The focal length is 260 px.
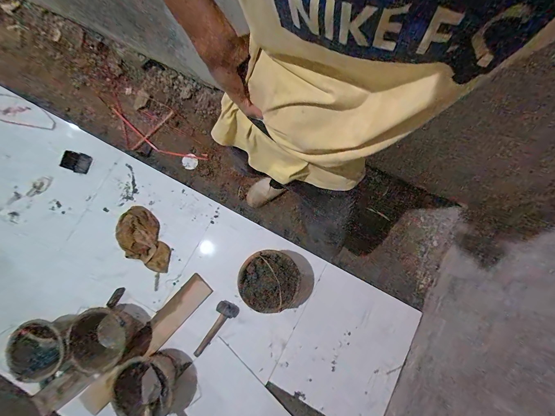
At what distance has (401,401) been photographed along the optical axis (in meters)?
1.049

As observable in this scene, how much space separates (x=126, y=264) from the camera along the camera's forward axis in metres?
1.273

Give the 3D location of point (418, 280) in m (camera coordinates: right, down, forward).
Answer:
(0.648, 0.333, 1.214)

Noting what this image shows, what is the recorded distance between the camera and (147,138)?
1371mm

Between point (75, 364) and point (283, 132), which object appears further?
point (75, 364)

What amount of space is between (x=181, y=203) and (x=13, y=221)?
814mm

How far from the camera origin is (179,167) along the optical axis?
135.3 centimetres

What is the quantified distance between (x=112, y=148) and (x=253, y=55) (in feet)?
3.918

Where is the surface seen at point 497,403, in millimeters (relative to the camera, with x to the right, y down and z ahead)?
(577, 512, 691)

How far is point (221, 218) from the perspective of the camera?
1.290m

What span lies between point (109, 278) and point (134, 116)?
2.678 ft

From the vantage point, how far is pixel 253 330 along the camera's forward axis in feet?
3.971

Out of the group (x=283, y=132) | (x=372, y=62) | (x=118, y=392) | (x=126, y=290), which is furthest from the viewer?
(x=126, y=290)

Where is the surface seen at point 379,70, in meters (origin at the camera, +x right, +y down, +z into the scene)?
(0.115, -0.155, 0.297)

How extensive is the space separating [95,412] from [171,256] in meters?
0.719

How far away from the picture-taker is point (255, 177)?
133.8 cm

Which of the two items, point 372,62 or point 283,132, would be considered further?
point 283,132

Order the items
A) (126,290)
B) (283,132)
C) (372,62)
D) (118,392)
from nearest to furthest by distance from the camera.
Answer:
(372,62) → (283,132) → (118,392) → (126,290)

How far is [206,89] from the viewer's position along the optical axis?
133.6 cm

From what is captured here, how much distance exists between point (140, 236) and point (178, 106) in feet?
2.308

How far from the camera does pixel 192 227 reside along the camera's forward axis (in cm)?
126.7

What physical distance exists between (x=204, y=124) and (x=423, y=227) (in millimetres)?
1188
